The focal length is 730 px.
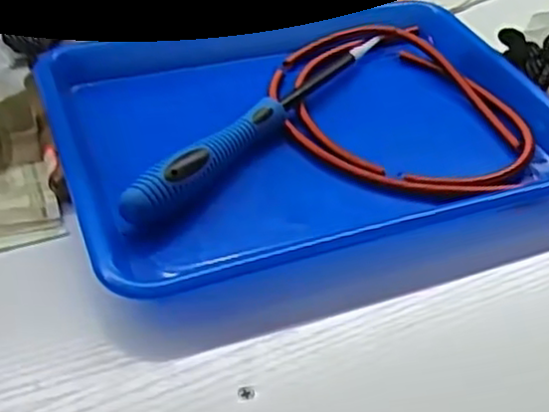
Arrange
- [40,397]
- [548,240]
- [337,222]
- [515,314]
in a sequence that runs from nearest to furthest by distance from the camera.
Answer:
[40,397] → [515,314] → [337,222] → [548,240]

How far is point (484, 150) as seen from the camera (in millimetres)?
500

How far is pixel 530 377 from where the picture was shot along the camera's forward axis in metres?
0.39

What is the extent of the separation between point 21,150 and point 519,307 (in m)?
0.33

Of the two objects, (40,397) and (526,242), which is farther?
(526,242)

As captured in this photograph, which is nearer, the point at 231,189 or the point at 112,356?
the point at 112,356

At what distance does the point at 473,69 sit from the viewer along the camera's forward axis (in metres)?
0.56

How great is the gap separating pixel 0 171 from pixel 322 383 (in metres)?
0.25

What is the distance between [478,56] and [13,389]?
1.350 ft

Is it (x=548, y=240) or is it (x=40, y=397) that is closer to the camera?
(x=40, y=397)

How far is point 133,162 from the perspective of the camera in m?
0.55

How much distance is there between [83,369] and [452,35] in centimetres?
39.5

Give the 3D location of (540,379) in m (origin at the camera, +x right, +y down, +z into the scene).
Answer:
(0.144, 0.094, 0.388)

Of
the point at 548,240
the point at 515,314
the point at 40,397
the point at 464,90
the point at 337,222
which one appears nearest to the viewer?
the point at 40,397

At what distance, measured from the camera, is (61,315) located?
1.974 ft

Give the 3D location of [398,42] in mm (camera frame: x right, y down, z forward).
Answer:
(100, -132, 585)

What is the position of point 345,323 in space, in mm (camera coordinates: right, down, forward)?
(38, 63, 390)

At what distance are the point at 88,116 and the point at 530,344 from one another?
0.34 meters

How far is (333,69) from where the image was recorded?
557 mm

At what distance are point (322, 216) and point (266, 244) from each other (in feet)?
0.14

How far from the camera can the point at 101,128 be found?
0.54 m

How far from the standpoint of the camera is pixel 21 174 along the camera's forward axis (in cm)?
46.9

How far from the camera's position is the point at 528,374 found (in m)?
0.39
